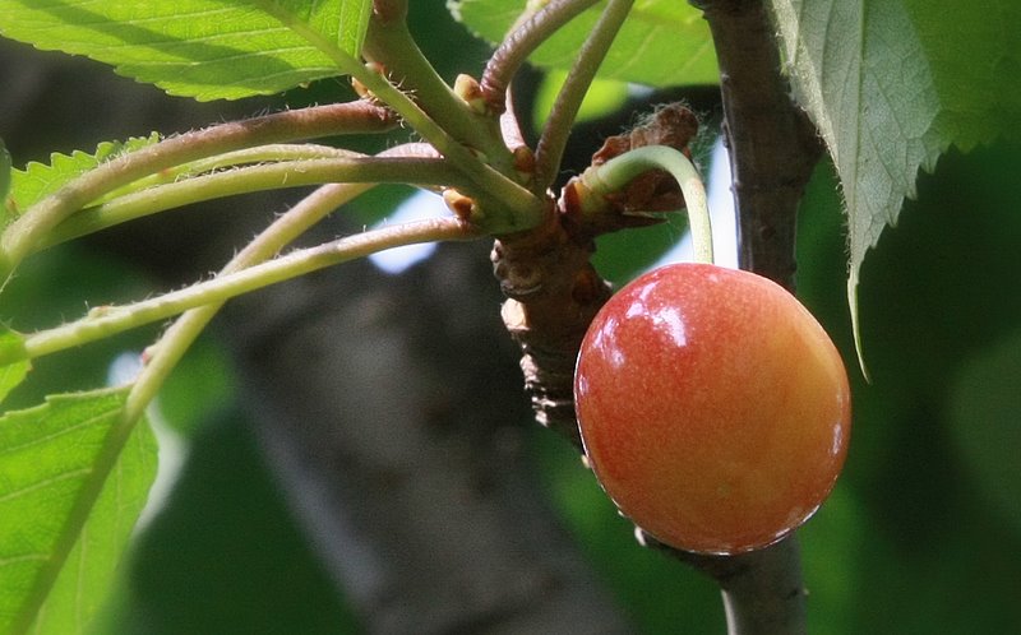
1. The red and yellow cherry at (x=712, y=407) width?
0.020 m.
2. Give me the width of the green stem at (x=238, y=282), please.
0.002 m.
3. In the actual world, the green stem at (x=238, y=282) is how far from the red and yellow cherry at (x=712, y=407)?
0.041 m.
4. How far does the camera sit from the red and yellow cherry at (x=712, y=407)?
0.130 m.
